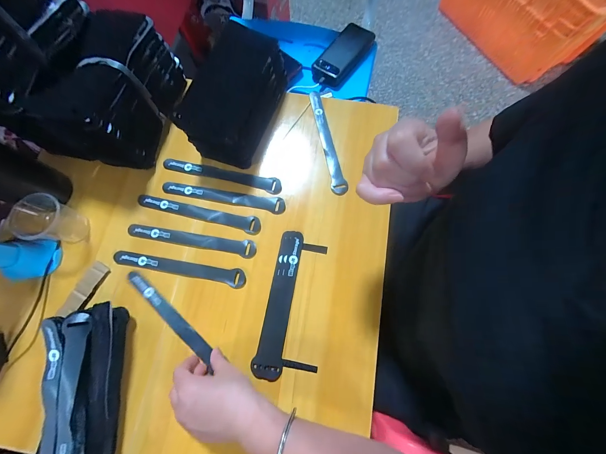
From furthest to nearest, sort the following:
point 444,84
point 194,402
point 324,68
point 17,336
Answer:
point 444,84 > point 324,68 > point 17,336 > point 194,402

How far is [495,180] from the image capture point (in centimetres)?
24.9

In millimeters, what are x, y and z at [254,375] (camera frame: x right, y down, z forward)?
(-64, 200, 343)

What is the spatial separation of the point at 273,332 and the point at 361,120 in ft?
1.344

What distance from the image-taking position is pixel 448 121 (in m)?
0.171

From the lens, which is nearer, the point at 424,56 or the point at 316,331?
the point at 316,331

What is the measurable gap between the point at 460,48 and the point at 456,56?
0.451 ft

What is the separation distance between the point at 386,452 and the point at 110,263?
44.1cm

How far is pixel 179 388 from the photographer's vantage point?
28.1cm

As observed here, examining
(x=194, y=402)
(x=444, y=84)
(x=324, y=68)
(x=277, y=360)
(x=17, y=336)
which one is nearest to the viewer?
(x=194, y=402)

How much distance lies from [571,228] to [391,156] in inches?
5.87

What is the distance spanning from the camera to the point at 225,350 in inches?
13.92

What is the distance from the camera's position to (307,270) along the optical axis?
0.388 meters

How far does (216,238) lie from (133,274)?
0.439ft

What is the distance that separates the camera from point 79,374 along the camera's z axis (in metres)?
0.301

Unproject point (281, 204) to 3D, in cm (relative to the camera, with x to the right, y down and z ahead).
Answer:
(-3.4, -3.6, 40.8)

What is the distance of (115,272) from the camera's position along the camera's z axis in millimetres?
389

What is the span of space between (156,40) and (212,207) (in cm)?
29.2

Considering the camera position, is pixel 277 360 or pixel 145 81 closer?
pixel 277 360

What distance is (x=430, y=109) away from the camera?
4.022 feet

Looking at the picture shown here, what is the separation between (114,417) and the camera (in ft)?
1.066

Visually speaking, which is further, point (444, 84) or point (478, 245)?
point (444, 84)

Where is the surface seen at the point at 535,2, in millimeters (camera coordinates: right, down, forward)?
(1254, -1213, 1382)
